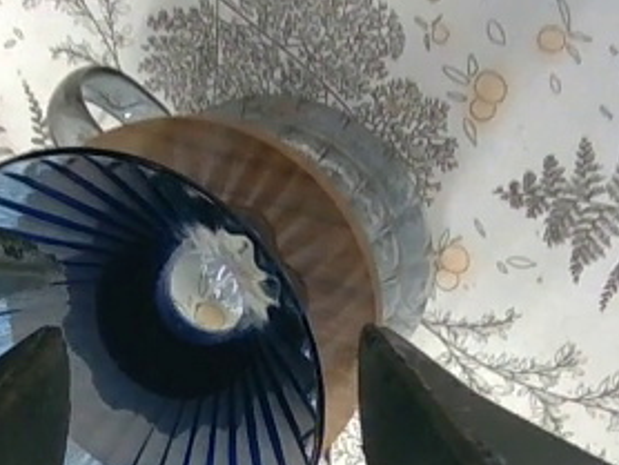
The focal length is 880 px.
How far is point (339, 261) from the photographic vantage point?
8.20 inches

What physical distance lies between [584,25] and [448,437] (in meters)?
0.226

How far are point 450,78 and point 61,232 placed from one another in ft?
0.514

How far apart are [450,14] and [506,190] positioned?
0.062 meters

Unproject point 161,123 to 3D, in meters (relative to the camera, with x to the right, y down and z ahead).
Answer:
(-0.037, -0.027, 0.214)

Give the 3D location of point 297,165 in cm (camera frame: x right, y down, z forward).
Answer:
(-0.3, -1.6, 20.6)

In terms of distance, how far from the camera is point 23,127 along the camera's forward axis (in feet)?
1.107

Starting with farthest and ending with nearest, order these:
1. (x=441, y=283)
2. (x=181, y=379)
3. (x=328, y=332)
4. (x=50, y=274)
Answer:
1. (x=441, y=283)
2. (x=181, y=379)
3. (x=328, y=332)
4. (x=50, y=274)

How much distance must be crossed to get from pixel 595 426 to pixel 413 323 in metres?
0.072

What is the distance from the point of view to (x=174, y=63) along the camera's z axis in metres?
0.320

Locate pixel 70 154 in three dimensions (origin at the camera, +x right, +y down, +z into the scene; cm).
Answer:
(-4.5, -1.5, 16.2)

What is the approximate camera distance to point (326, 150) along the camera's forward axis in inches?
11.33

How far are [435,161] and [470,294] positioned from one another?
0.159ft

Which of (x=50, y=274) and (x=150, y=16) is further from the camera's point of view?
(x=150, y=16)

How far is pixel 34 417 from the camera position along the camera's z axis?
119mm

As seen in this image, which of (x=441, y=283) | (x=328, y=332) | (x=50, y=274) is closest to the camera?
(x=50, y=274)

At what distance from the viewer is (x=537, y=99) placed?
29.7 cm

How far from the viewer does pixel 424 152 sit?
1.008ft

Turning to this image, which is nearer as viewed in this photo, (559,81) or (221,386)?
(221,386)

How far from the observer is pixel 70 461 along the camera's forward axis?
0.205 metres

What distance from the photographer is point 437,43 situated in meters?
0.300

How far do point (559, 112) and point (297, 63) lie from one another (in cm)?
9.0

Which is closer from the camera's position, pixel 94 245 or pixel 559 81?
pixel 94 245
